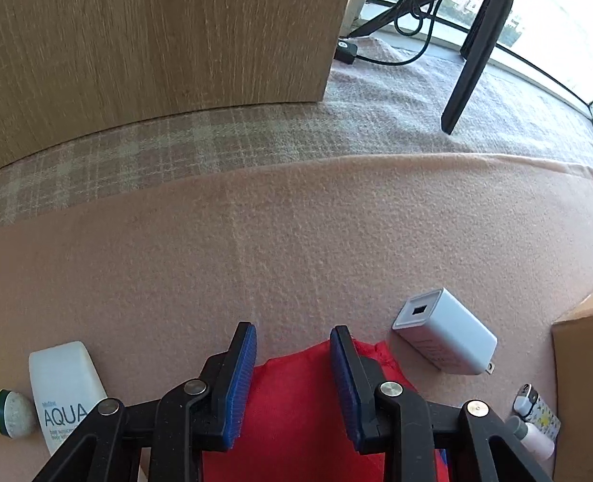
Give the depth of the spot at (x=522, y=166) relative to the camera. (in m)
0.23 meters
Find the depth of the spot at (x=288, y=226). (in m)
0.15 meters
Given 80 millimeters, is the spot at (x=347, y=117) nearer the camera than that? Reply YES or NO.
NO
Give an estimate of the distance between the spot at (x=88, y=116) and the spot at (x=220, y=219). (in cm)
12 centimeters
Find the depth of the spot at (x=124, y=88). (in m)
0.14 meters
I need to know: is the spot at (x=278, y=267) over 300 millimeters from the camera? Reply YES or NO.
NO
